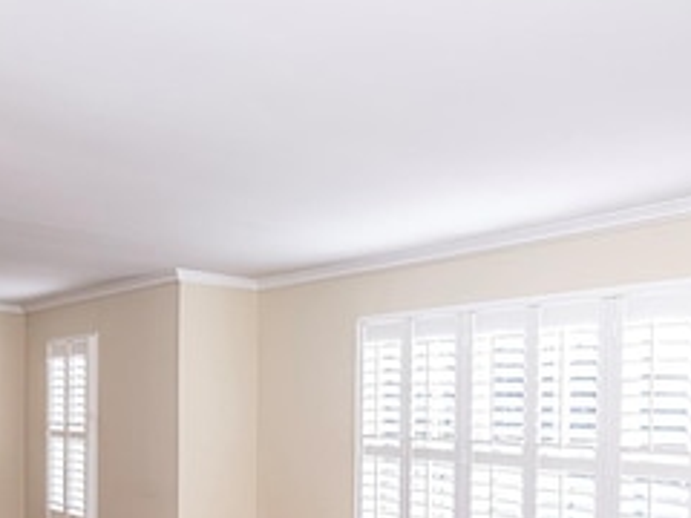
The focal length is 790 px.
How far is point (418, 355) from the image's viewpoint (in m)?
4.67

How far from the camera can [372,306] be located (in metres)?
5.04

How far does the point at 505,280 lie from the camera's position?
4.26 meters

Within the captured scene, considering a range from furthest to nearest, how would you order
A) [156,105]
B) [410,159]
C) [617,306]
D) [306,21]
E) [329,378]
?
[329,378] > [617,306] > [410,159] > [156,105] > [306,21]

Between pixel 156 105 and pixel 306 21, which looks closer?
pixel 306 21

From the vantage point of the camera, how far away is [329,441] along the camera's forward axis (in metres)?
5.19

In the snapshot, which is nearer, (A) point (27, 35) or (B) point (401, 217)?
(A) point (27, 35)

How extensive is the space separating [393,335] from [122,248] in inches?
66.7

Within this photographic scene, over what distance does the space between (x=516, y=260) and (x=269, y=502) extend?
8.89 ft

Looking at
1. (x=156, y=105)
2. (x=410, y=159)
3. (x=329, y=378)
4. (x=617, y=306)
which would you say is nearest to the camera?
(x=156, y=105)

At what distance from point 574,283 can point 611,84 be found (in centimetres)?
177

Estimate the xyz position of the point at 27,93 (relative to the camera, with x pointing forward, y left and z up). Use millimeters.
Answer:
(2473, 920, 459)

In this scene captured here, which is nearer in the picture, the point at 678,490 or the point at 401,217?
the point at 678,490

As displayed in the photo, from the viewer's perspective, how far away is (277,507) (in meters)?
5.56

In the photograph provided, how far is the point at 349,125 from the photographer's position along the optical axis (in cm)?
267

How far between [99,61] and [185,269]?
3377 millimetres

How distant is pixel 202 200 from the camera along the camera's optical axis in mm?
3639

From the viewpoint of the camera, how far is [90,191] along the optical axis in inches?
139

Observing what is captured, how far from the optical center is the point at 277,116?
2.60 m

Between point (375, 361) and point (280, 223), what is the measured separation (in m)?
1.30

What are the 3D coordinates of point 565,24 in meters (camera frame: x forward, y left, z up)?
(1.97, -0.53, 0.54)

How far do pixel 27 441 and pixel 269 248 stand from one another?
4.17m

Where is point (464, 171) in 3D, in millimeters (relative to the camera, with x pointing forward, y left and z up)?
(3147, -471, 322)
